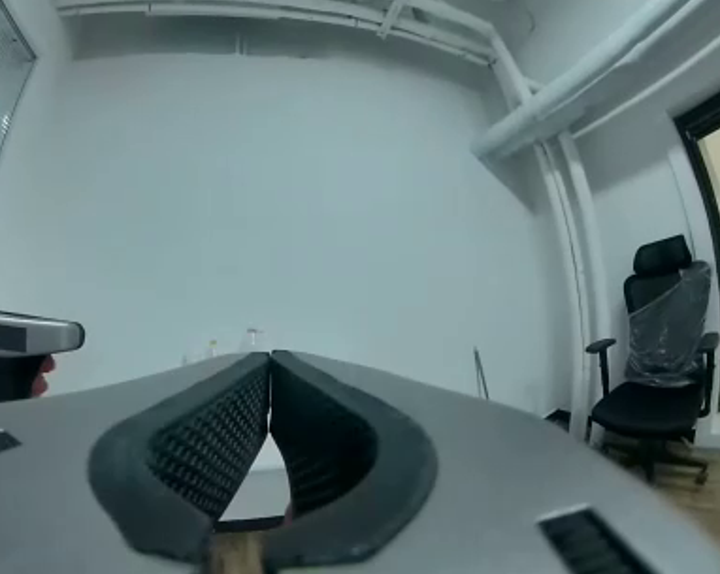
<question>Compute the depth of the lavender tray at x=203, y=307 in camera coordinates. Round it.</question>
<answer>No lavender tray in view, so I can't say.</answer>
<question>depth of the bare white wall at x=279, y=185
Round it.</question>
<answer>About 1.4 m from the camera.</answer>
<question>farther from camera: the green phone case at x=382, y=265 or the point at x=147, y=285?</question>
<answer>I can't spot any green phone case.</answer>
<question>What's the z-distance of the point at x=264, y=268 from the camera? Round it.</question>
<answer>Estimated at 1.3 m.</answer>
